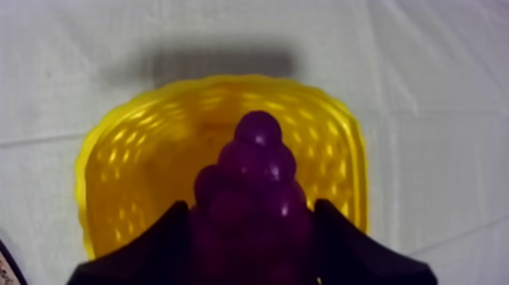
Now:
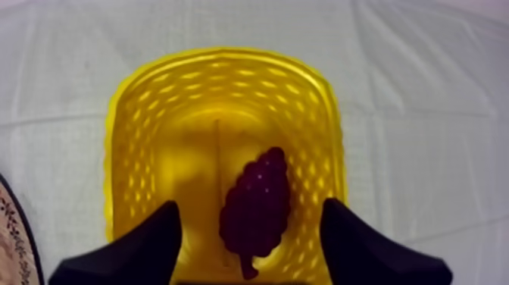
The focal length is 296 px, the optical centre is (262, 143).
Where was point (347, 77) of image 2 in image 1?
[360, 76]
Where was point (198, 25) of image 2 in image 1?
[179, 13]
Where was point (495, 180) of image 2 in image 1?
[499, 180]
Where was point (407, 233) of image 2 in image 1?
[412, 242]
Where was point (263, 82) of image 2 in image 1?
[268, 104]
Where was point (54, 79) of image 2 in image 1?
[13, 93]
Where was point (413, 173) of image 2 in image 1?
[422, 181]
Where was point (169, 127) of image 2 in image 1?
[153, 150]
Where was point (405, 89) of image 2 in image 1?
[421, 87]
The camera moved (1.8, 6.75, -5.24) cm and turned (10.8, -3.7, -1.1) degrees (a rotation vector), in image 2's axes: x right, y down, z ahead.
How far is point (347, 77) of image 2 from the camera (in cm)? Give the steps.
Match in image 1: (360, 76)
Lens distortion: too large to triangulate
Depth ≈ 34.4 cm
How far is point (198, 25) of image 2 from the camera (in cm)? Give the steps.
Match in image 1: (179, 13)
Lens distortion: too large to triangulate
Depth ≈ 32.9 cm
